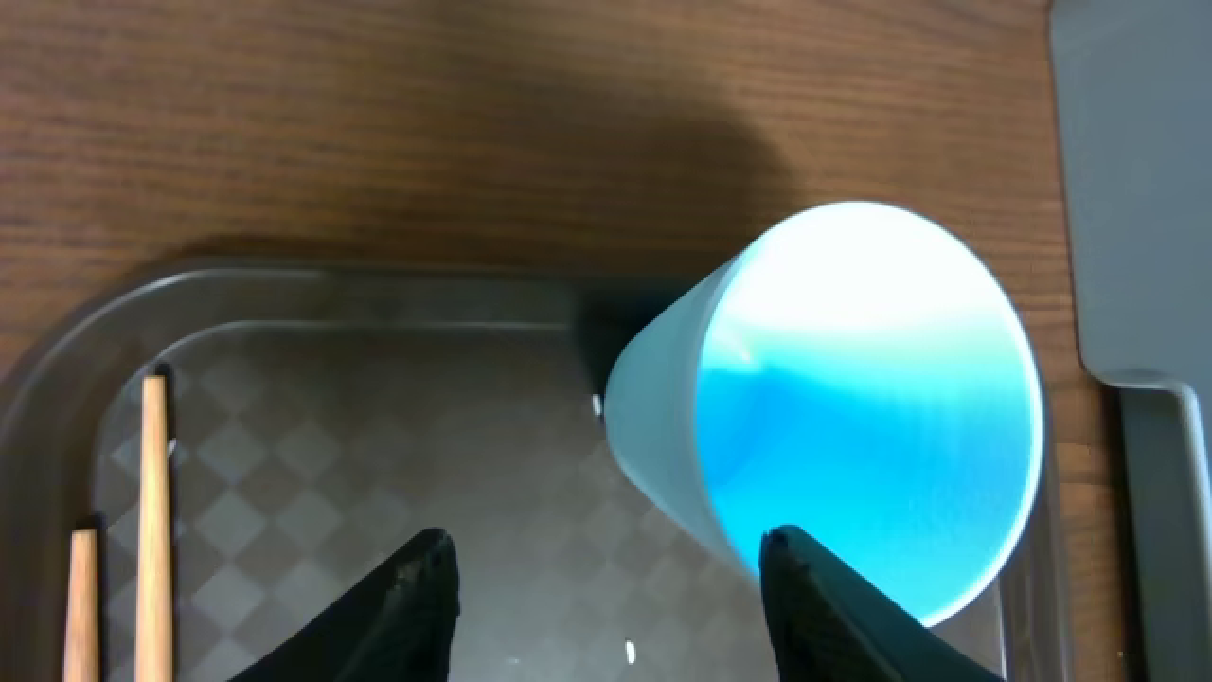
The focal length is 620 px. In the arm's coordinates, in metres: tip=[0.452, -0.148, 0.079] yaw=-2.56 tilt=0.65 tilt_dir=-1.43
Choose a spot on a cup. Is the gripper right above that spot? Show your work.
Cup: pixel (826, 396)
Going straight down, the gripper lands at: (515, 495)
Gap right in the picture ~ 0.072 m
Gap up in the picture ~ 0.028 m
Picture right, in the arm's axes = (cos(yaw), sin(yaw)) = (cos(-2.56), sin(-2.56)) = (-0.836, -0.549)
Picture up, in the arm's axes = (-sin(yaw), cos(yaw)) = (0.549, -0.836)
Move = gap right * picture right + gap up * picture up = 0.072 * (-0.836, -0.549) + 0.028 * (0.549, -0.836) = (-0.045, -0.063) m
Goal = tip + move = (0.452, -0.148) + (-0.045, -0.063) = (0.407, -0.211) m
Distance to move = sqrt((-0.045)**2 + (-0.063)**2) = 0.077 m
Lined up (within 0.02 m)? 0.077 >= 0.02, so no
